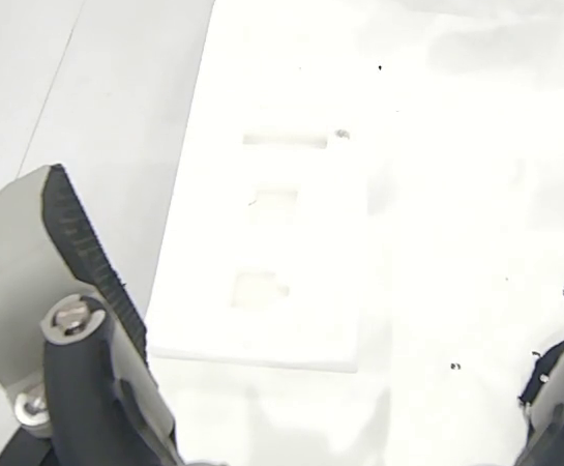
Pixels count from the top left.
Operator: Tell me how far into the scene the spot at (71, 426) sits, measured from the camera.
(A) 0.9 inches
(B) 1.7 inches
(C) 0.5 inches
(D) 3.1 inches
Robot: D
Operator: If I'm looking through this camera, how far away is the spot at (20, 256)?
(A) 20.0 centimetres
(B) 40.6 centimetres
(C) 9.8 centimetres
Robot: C
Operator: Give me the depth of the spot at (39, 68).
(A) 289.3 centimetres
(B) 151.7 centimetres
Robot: B
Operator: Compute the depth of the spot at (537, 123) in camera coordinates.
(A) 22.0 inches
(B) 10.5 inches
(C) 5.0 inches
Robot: A
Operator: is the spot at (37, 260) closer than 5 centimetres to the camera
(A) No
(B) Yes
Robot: A
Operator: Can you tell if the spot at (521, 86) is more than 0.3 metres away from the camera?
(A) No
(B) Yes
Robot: B
